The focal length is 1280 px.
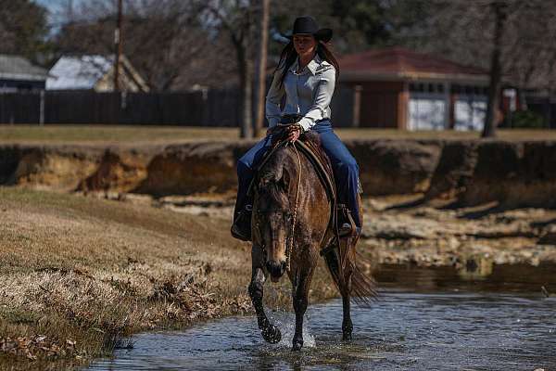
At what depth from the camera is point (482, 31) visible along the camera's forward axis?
38.2 meters

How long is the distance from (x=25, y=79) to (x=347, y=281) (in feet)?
223

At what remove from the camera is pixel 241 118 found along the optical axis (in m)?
42.3

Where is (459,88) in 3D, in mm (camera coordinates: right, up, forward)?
(8807, 4708, 62281)

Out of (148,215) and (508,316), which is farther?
(148,215)

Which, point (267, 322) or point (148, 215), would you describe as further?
point (148, 215)

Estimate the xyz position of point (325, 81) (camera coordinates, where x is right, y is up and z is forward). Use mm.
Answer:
(453, 991, 12172)

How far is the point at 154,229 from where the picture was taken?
19.8 metres

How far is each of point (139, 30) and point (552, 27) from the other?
38.5 metres

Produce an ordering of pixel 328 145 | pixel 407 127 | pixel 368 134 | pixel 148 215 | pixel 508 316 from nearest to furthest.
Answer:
pixel 328 145 → pixel 508 316 → pixel 148 215 → pixel 368 134 → pixel 407 127

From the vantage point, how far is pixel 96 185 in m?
33.1

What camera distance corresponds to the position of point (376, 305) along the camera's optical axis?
51.5ft

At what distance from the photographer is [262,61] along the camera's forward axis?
3959cm

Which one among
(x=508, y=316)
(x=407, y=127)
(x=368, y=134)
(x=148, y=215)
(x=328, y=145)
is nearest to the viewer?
(x=328, y=145)

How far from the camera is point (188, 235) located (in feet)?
66.1

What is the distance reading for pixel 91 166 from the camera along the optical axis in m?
33.4

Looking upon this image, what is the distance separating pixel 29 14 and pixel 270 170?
63145mm

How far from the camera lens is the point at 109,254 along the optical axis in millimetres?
15031

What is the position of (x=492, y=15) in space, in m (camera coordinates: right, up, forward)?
(6.34, 5.02, 37.84)

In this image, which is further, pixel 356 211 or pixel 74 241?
pixel 74 241

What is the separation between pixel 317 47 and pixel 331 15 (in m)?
61.7

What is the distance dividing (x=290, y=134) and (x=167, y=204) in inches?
774

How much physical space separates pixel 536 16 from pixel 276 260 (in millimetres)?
28423
